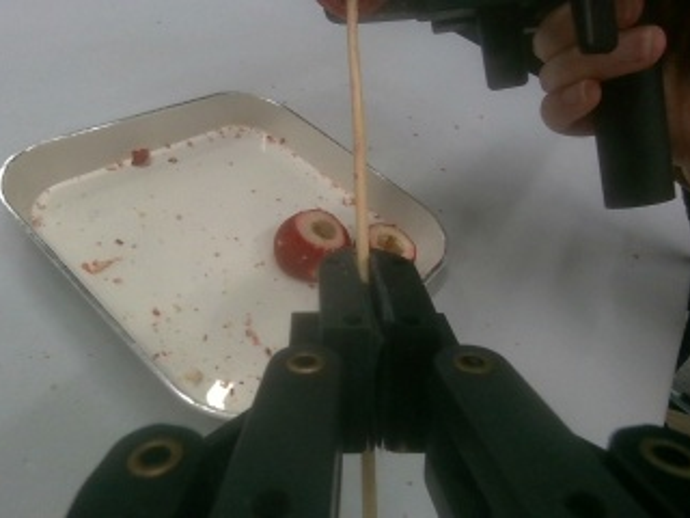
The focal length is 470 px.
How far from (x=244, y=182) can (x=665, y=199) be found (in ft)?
0.613

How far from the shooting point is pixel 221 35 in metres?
0.337

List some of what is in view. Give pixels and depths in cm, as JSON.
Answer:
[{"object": "metal tray", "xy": [76, 152], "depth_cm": 19.5}]

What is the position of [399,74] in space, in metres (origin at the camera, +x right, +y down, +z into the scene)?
(0.044, -0.151, 0.385)

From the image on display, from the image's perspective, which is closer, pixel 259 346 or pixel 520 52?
pixel 259 346

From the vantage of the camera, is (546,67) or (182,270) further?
(546,67)

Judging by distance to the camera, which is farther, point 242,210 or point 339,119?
point 339,119

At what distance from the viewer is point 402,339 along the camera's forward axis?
7.8cm

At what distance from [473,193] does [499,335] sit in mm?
109

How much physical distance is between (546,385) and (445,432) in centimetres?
16.1

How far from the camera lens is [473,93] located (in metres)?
0.405

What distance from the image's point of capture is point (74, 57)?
26.4 cm

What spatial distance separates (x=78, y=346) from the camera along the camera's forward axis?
0.498 feet

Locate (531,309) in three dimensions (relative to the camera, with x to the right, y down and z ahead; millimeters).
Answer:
(93, 25, 239)

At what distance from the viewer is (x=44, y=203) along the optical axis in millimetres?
183

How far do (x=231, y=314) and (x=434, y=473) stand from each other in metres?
0.118

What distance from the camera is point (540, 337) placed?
8.96 inches

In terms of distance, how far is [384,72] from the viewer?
1.249ft
